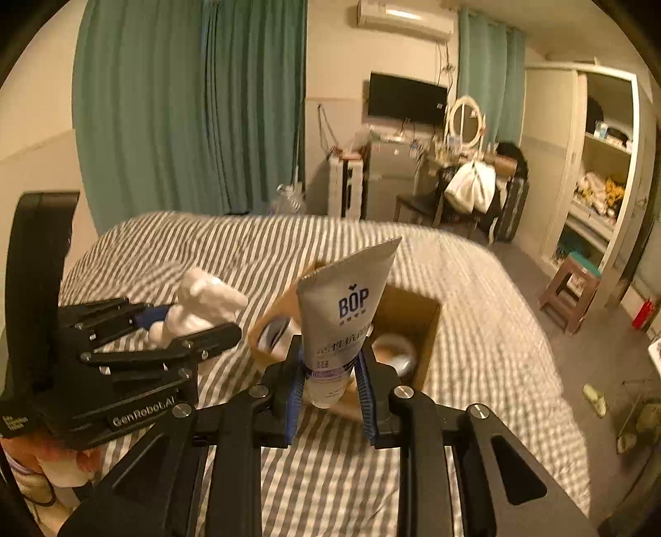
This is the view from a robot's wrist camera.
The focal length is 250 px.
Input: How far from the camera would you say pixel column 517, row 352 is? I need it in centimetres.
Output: 37.0 cm.
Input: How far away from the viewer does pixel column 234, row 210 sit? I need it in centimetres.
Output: 228.4 cm.
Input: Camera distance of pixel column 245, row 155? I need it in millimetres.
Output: 2026 mm.
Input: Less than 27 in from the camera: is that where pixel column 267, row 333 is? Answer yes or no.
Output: Yes.
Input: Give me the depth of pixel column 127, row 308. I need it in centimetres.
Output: 13.3 cm.
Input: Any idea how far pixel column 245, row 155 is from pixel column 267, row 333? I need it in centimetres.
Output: 216.8 cm.
